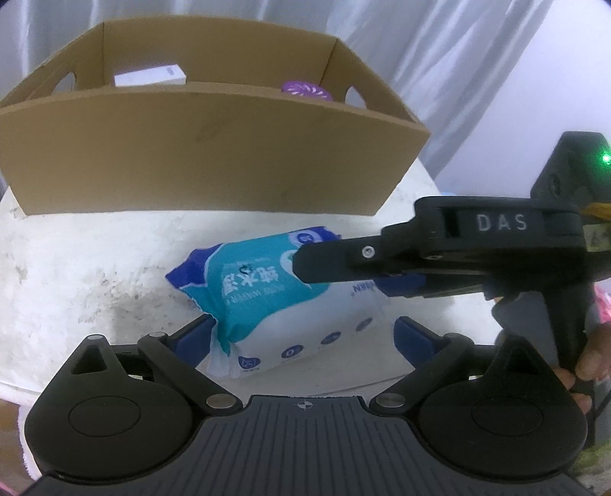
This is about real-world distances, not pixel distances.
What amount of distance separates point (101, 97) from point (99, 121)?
2.2 cm

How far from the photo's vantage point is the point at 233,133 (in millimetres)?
192

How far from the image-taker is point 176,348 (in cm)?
9.8

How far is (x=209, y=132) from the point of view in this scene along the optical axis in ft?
0.610

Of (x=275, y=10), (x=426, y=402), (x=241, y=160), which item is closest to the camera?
(x=426, y=402)

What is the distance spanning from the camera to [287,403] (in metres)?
0.061

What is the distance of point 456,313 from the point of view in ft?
0.871

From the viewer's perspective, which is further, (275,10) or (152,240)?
(275,10)

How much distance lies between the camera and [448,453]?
0.041 metres

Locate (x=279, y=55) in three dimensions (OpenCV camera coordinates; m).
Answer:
(-0.050, -0.310, 0.371)

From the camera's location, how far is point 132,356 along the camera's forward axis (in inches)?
3.14

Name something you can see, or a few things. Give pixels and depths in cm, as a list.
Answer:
- cardboard box (214, 152): 20.3 cm
- white table (76, 267): 17.2 cm
- white carton (151, 78): 28.7 cm

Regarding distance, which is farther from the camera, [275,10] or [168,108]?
[275,10]

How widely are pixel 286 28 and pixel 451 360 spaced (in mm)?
464

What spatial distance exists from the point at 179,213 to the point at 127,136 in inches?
3.57

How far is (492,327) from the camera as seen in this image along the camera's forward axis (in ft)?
0.871

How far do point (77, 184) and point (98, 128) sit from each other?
2.55 inches

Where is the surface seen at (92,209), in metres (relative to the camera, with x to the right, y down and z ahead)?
(-0.201, -0.041, 0.207)
